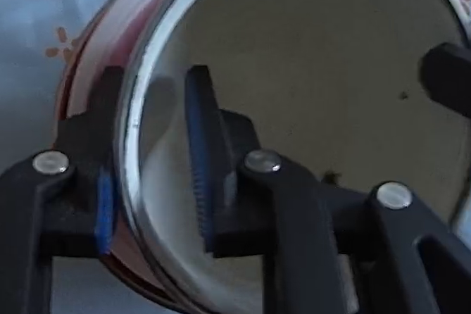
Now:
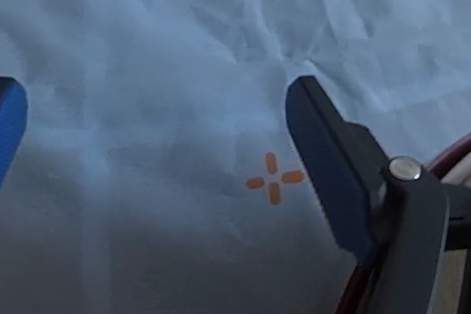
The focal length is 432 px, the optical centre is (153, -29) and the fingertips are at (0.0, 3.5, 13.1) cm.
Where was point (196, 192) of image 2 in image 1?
[11, 68]
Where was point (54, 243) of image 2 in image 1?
out of view
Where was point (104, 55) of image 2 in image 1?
out of view
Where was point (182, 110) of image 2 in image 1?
out of view
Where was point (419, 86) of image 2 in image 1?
out of view
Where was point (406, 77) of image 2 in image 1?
out of view
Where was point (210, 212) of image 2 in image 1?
[24, 81]
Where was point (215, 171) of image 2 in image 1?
[20, 49]
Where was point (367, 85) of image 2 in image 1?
out of view
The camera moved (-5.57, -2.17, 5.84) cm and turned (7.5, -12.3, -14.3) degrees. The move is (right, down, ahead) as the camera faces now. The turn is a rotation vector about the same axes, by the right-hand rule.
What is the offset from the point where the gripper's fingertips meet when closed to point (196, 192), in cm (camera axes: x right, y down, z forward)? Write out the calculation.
Same point in image 1: (11, 68)
Lens distortion: too large to triangulate
Depth by eye ≈ 14.5 cm
Right of the camera ≈ 1.6 cm
Down from the camera ≈ 8.2 cm
Offset = (right, down, depth) - fingertips = (1.6, 8.2, 14.5) - (0.0, 3.5, 13.1) = (1.6, 4.7, 1.4) cm
Between the fingers? no
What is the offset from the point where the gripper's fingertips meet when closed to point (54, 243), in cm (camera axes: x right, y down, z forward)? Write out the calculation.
Same point in image 1: out of view, so can't triangulate
Depth by eye ≈ 13.6 cm
Right of the camera ≈ -3.7 cm
Down from the camera ≈ 10.2 cm
Offset = (right, down, depth) - fingertips = (-3.7, 10.2, 13.6) - (0.0, 3.5, 13.1) = (-3.7, 6.7, 0.5) cm
Between the fingers? no
